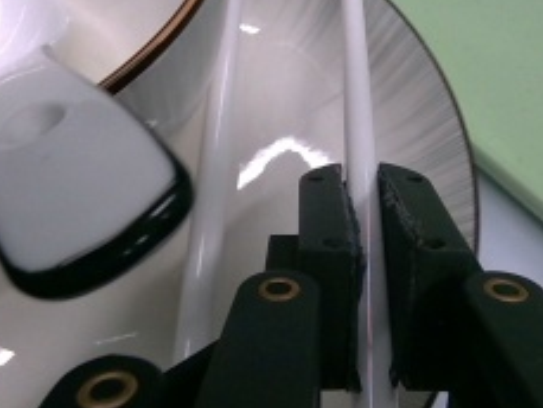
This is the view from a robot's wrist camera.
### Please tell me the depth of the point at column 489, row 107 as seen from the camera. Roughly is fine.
160 mm.

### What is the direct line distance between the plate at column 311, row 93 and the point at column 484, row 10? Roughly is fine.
79 mm.

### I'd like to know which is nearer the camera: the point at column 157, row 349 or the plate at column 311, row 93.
The point at column 157, row 349.

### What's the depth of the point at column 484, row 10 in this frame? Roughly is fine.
176 mm.

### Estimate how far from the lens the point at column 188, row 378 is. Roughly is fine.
65 mm.

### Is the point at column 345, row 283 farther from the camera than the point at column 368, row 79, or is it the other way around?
The point at column 368, row 79.

